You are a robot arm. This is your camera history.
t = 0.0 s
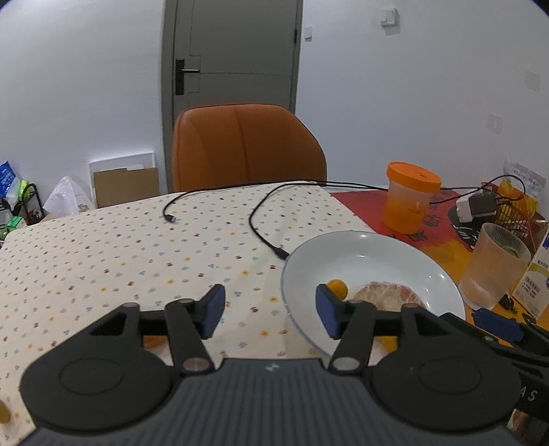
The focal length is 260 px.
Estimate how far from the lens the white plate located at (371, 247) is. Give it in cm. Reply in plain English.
Somewhere near 32.3 cm.
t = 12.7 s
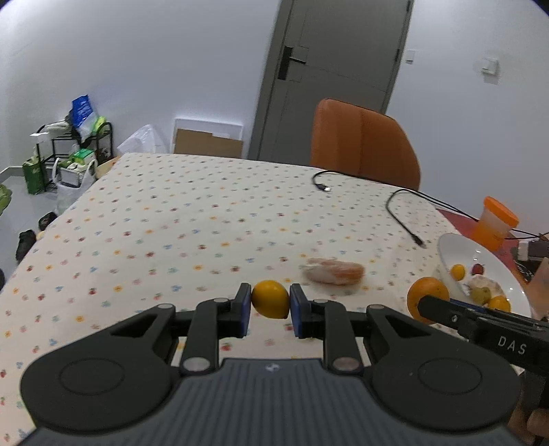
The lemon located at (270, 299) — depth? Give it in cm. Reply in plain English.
I'd estimate 13.6 cm.
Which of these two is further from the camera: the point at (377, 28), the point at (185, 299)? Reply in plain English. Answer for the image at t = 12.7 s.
The point at (377, 28).
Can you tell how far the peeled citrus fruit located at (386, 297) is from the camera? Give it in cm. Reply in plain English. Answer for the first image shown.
Estimated at 25.4 cm.
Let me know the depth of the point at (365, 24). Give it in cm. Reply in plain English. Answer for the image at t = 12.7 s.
Looks like 121.7 cm.
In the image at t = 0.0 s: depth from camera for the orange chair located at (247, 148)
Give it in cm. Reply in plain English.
It's 68.7 cm away.
